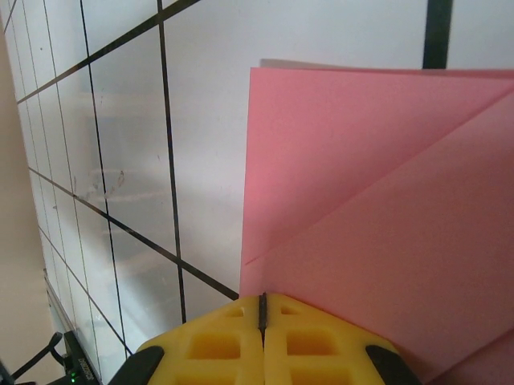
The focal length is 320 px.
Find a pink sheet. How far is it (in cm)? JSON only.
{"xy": [361, 160], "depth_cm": 6.6}
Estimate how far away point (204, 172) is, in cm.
11.4
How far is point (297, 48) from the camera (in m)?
0.075
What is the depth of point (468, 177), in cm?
5.2
